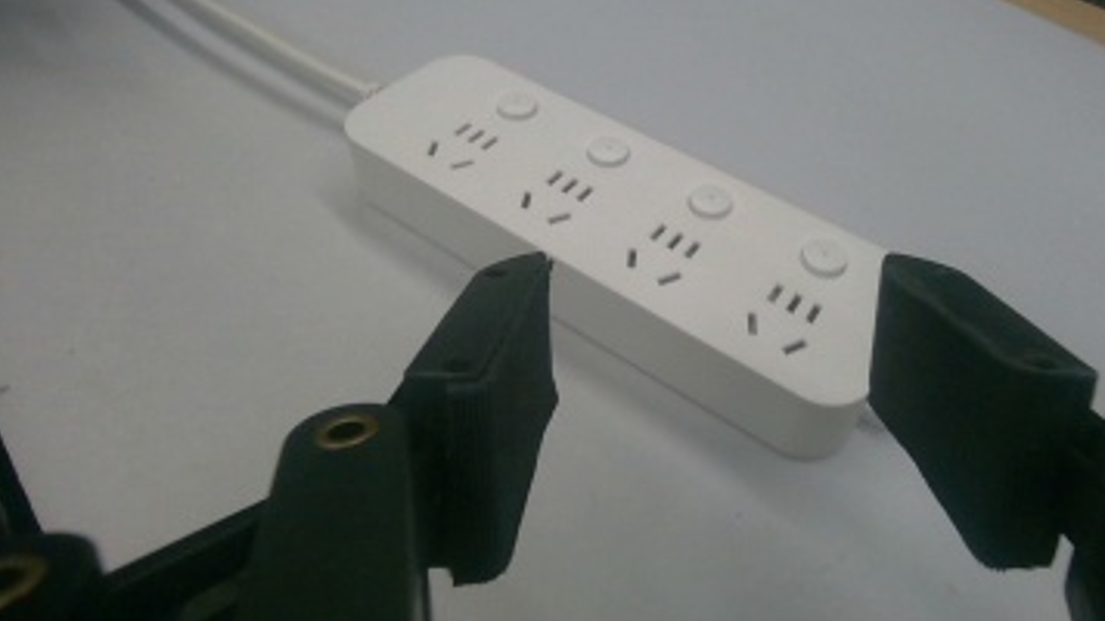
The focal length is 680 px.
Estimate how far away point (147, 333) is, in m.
0.212
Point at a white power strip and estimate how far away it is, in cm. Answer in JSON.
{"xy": [709, 281], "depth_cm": 20.3}
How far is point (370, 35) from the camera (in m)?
0.331
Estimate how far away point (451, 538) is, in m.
0.073
